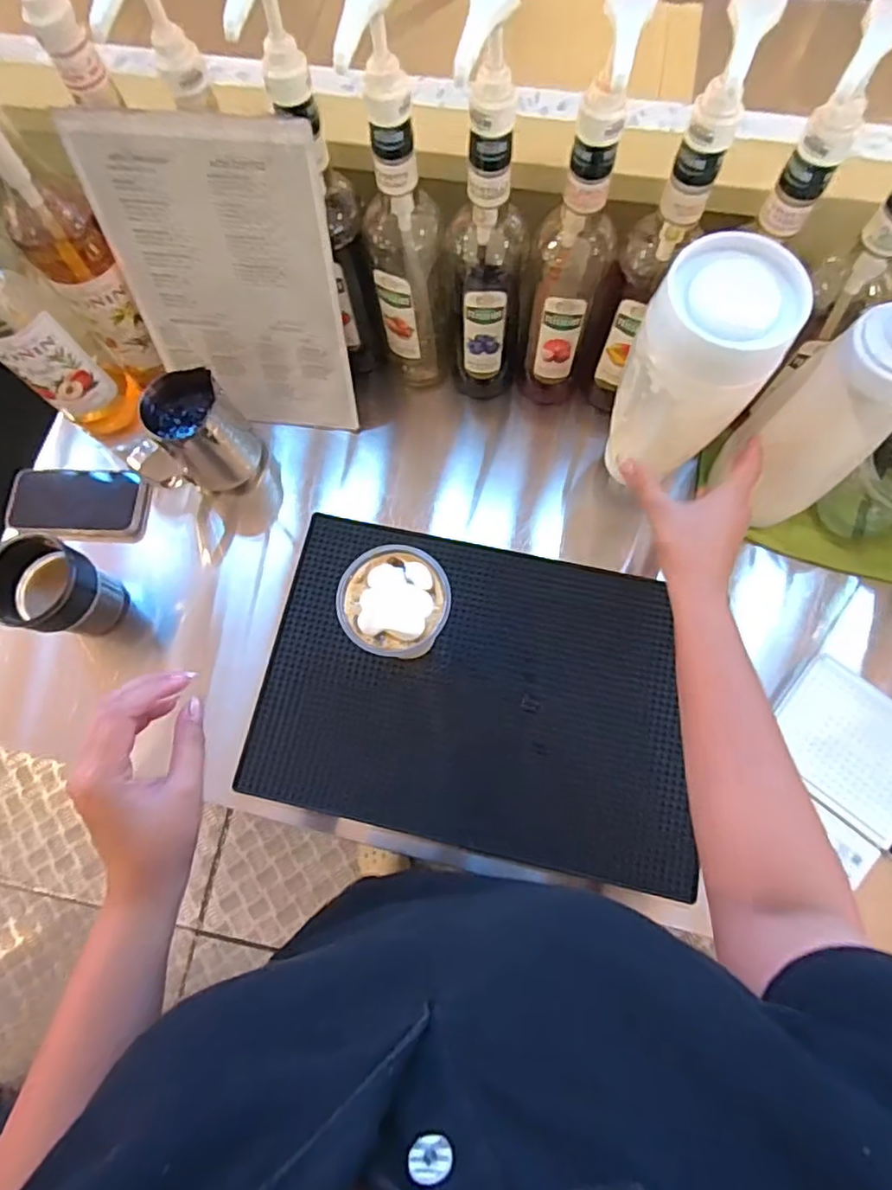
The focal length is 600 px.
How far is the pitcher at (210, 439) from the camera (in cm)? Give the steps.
Endpoints: (138, 448), (266, 448)
Real size ≈ 13.5 cm
Size in pixels = 266 - 138 = 128 px
Distance = focal length · real size / size in pixels = 600 · 13.5 / 128 = 63.3 cm
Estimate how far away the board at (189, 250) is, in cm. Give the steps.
Endpoints: (251, 118), (253, 422)
Real size ≈ 28.8 cm
Size in pixels = √((253 - 251)² + (422 - 118)²) = 304 px
Distance = focal length · real size / size in pixels = 600 · 28.8 / 304 = 56.8 cm
